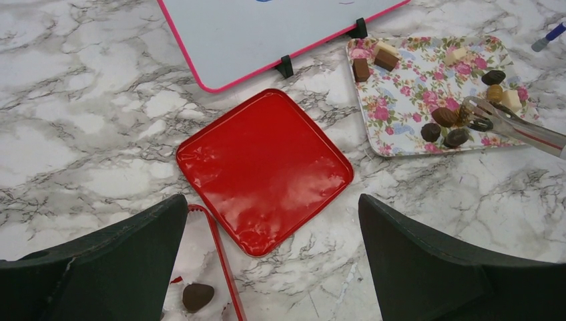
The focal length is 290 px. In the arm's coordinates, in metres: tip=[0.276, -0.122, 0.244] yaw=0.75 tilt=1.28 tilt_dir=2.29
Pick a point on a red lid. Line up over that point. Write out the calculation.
Red lid: pixel (265, 168)
Spot straight below the gripper: (261, 251)
Gap right in the picture ≈ 0.003 m
Gap up in the picture ≈ 0.108 m
Picture right, in the arm's axes = (cos(yaw), sin(yaw)) = (cos(0.75), sin(0.75)) = (0.732, 0.682)
Picture up, in the arm's axes = (-sin(yaw), cos(yaw)) = (-0.682, 0.732)
Move = gap right × picture right + gap up × picture up = 0.003 × (0.732, 0.682) + 0.108 × (-0.682, 0.732) = (-0.071, 0.081) m
New position = tip + move = (0.276, -0.122) + (-0.071, 0.081) = (0.205, -0.041) m
Distance to move = √((-0.071)² + 0.081²) = 0.108 m
Already lined up (within 0.02 m)? 0.108 ≥ 0.02, so no
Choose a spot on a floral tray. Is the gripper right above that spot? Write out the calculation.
Floral tray: pixel (402, 93)
Spot straight below the gripper: (261, 251)
Gap right in the picture ≈ 0.219 m
Gap up in the picture ≈ 0.243 m
Picture right, in the arm's axes = (cos(yaw), sin(yaw)) = (cos(0.75), sin(0.75)) = (0.732, 0.682)
Picture up, in the arm's axes = (-sin(yaw), cos(yaw)) = (-0.682, 0.732)
Move = gap right × picture right + gap up × picture up = 0.219 × (0.732, 0.682) + 0.243 × (-0.682, 0.732) = (-0.005, 0.327) m
New position = tip + move = (0.276, -0.122) + (-0.005, 0.327) = (0.271, 0.205) m
Distance to move = √((-0.005)² + 0.327²) = 0.327 m
Lined up (within 0.02 m)? 0.327 ≥ 0.02, so no
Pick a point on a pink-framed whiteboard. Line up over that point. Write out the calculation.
Pink-framed whiteboard: pixel (236, 36)
Spot straight below the gripper: (261, 251)
Gap right in the picture ≈ -0.044 m
Gap up in the picture ≈ 0.273 m
Picture right, in the arm's axes = (cos(yaw), sin(yaw)) = (cos(0.75), sin(0.75)) = (0.732, 0.682)
Picture up, in the arm's axes = (-sin(yaw), cos(yaw)) = (-0.682, 0.732)
Move = gap right × picture right + gap up × picture up = -0.044 × (0.732, 0.682) + 0.273 × (-0.682, 0.732) = (-0.218, 0.170) m
New position = tip + move = (0.276, -0.122) + (-0.218, 0.170) = (0.058, 0.048) m
Distance to move = √((-0.218)² + 0.170²) = 0.276 m
Already lined up (within 0.02 m)? 0.276 ≥ 0.02, so no
